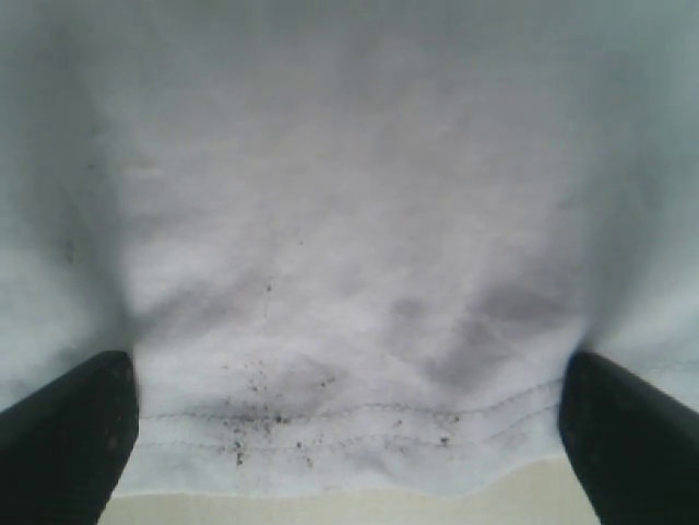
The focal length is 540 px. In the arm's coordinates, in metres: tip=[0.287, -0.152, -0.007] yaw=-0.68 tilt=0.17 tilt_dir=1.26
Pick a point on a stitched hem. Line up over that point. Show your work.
Stitched hem: pixel (362, 455)
Going straight down, the gripper lands at: (355, 392)
Error right in the picture ≈ 0.002 m
Error up in the picture ≈ -0.014 m
Picture right, in the arm's axes = (cos(yaw), sin(yaw)) = (cos(-0.68), sin(-0.68)) = (0.778, -0.629)
Picture up, in the arm's axes = (-sin(yaw), cos(yaw)) = (0.629, 0.778)
Move = error right × picture right + error up × picture up = 0.002 × (0.778, -0.629) + (-0.014) × (0.629, 0.778) = (-0.007, -0.012) m
New position = tip + move = (0.287, -0.152) + (-0.007, -0.012) = (0.280, -0.164) m
Distance to move = √((-0.007)² + (-0.012)²) = 0.014 m
Lined up before the move (within 0.02 m)? 0.014 < 0.02, so yes
